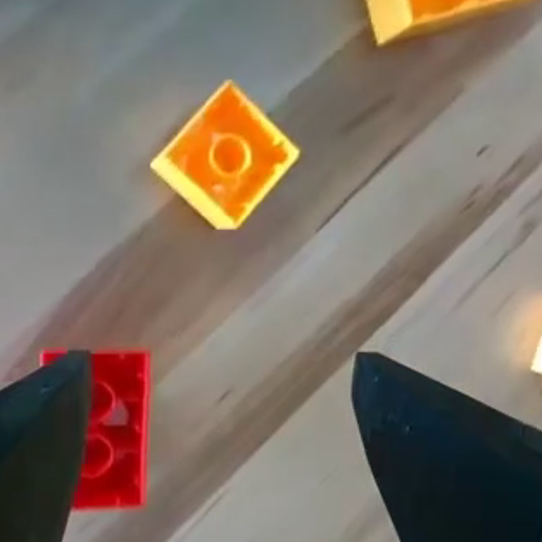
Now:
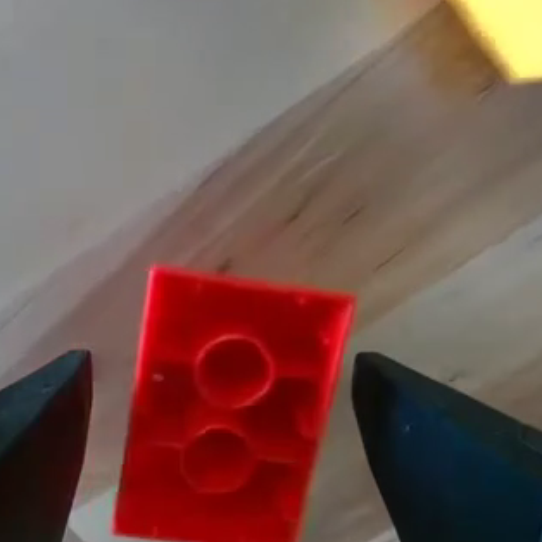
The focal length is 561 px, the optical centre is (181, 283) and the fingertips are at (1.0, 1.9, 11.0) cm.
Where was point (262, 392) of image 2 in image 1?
[110, 412]
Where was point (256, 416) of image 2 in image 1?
[112, 427]
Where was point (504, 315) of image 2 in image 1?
[246, 351]
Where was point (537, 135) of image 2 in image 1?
[240, 253]
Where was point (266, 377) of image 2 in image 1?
[111, 403]
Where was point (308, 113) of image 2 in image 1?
[118, 255]
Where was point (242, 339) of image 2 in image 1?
[96, 383]
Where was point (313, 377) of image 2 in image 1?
[138, 400]
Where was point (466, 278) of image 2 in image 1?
[220, 334]
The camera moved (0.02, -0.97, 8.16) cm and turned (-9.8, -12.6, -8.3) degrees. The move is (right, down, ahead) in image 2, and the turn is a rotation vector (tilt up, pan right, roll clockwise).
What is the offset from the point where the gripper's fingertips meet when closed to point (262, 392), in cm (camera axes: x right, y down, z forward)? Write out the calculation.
In image 1: (110, 412)
Lens distortion: small
Corrected for the turn = (110, 412) rotated by (9.8, 12.6, 8.3) degrees = (223, 311)
Parallax in y = 311 - 392 = -81 px
Pixels from centre = 311 - 283 = 28 px
Depth = (focal length * move down - pixels from centre * move ahead) / parallax = (561 * (-0.97) - 28 * 8.16) / (-81) = (-544.17 - 228.48) / (-81) = -772.65 / (-81) = 9.5 cm
Right of the camera = (x - centre x) * depth / focal length = (262 - 181) * 9.5 / 561 = 1.4 cm
Down from the camera = (y - centre y) * depth / focal length = (392 - 283) * 9.5 / 561 = 1.8 cm
From the fingertips = (right, down, depth) - fingertips = (1.4, 1.8, 9.5) - (1.0, 1.9, 11.0) = (0.4, -0.1, -1.5) cm
Would the fingertips close on that exact spot? yes
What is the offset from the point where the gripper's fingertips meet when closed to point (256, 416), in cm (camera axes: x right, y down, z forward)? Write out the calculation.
In image 1: (112, 427)
Lens distortion: small
Corrected for the turn = (112, 427) rotated by (9.8, 12.6, 8.3) degrees = (223, 325)
Parallax in y = 325 - 416 = -91 px
Pixels from centre = 325 - 283 = 42 px
Depth = (focal length * move down - pixels from centre * move ahead) / parallax = (561 * (-0.97) - 42 * 8.16) / (-91) = (-544.17 - 342.72) / (-91) = -886.89 / (-91) = 9.7 cm
Right of the camera = (x - centre x) * depth / focal length = (256 - 181) * 9.7 / 561 = 1.3 cm
Down from the camera = (y - centre y) * depth / focal length = (416 - 283) * 9.7 / 561 = 2.3 cm
From the fingertips = (right, down, depth) - fingertips = (1.3, 2.3, 9.7) - (1.0, 1.9, 11.0) = (0.3, 0.4, -1.3) cm
Would the fingertips close on that exact spot? yes
